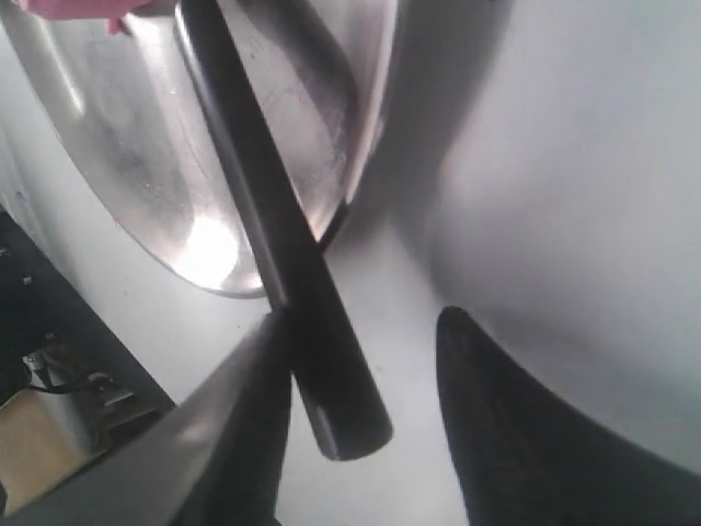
Compared with the plate at [141, 141], is pixel [596, 293] farther from the camera? Yes or no? No.
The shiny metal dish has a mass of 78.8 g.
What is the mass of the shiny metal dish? 78.8 g
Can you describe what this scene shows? A shiny metal dish sits on a pale surface, with a long black handle-like object extending over its edge and something pink at the top. Two dark gripper fingers reach in from the bottom on either side of the handle's end. Some dark and tan items are visible in the lower left corner, off the pale surface.
What's the camera's distance to the spot at [256, 197] (cm)? Roughly is fine. 12
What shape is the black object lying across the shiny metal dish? It is a long, straight bar that gets wider toward its lower end.
